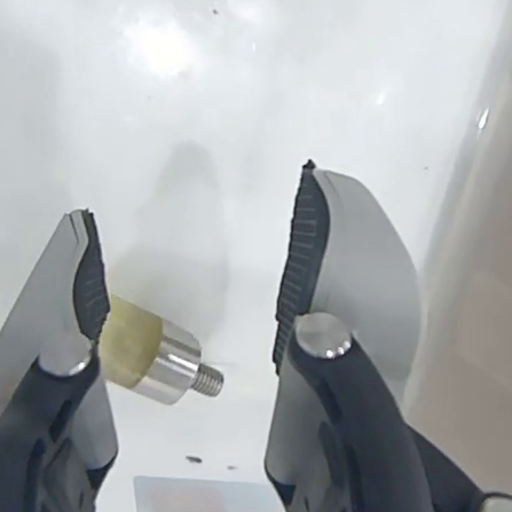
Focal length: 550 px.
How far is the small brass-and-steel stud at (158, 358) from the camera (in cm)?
17.4
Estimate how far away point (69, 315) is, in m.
0.100
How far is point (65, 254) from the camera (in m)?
0.111
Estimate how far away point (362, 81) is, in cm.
18.3
